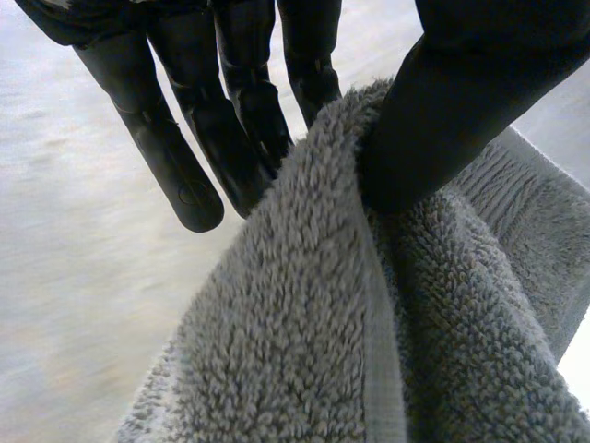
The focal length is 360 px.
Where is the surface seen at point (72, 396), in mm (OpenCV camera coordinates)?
(-325, 250, 521)

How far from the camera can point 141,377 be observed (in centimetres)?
54.7

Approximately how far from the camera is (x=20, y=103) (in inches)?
24.16

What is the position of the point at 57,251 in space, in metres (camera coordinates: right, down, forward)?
(-0.376, 0.042, 0.566)

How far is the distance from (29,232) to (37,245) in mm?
24

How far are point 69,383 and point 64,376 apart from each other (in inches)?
0.54

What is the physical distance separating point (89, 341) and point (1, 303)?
0.138 m

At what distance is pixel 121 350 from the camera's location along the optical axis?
551 mm

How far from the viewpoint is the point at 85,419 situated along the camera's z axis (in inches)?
20.34

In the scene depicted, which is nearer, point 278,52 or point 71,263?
point 71,263

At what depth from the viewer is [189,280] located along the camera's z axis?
0.601 meters

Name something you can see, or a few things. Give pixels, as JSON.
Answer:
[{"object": "towel", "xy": [304, 322]}]

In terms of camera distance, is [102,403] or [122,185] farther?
[122,185]

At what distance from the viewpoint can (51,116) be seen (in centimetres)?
62.0

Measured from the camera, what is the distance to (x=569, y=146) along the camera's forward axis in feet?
2.930

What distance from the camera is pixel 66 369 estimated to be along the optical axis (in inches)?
20.78

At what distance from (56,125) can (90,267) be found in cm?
25.7

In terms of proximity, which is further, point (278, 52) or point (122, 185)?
point (278, 52)
